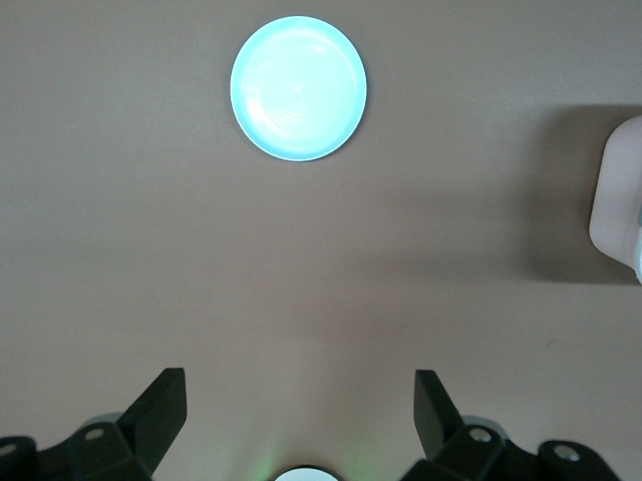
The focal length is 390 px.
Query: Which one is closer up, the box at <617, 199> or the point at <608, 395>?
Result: The box at <617, 199>.
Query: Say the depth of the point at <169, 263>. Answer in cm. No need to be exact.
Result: ~61 centimeters.
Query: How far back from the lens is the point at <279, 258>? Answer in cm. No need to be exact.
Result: ~60 centimeters.
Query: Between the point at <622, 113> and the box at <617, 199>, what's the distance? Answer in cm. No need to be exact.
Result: ~13 centimeters.
